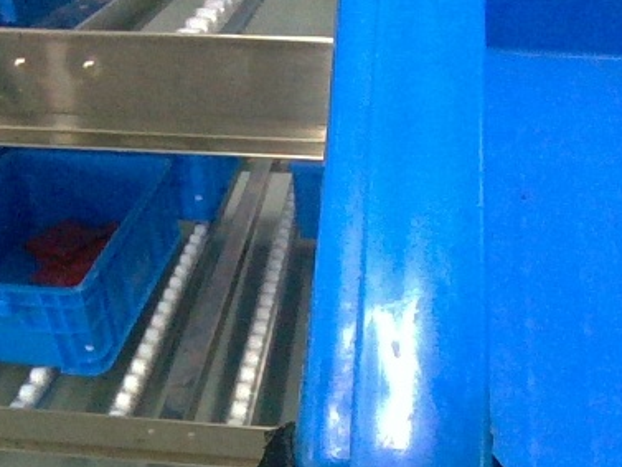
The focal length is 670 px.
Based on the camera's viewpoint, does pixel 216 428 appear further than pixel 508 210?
Yes

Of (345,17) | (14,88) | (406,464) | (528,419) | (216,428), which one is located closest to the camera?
(406,464)

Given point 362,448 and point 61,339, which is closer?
point 362,448

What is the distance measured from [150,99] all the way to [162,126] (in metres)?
0.02

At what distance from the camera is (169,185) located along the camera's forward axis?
1.14 metres

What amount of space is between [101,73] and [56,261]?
2.052ft

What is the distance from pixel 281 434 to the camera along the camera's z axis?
9.4cm

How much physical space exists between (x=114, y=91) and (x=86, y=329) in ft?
1.40

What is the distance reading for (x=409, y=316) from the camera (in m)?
0.08

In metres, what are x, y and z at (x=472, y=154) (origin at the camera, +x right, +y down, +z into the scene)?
(0.020, -0.010, 0.085)

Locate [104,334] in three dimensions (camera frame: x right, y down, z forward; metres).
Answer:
(-0.287, 0.141, 0.925)

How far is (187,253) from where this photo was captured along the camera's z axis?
1.16 meters

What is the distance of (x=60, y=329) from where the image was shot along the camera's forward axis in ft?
2.94

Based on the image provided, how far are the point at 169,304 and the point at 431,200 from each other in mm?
1004

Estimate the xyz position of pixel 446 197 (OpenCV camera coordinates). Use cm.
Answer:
(1.7, -0.4, 8.3)

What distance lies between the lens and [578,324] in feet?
0.77

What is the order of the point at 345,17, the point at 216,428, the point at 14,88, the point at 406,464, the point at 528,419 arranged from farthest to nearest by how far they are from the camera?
the point at 216,428, the point at 14,88, the point at 528,419, the point at 345,17, the point at 406,464

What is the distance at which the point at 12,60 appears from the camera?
552 millimetres

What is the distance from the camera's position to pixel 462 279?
0.08 meters

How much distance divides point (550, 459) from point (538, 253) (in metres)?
0.08

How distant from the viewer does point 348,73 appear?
0.310ft

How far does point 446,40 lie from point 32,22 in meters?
0.53

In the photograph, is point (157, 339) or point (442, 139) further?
point (157, 339)
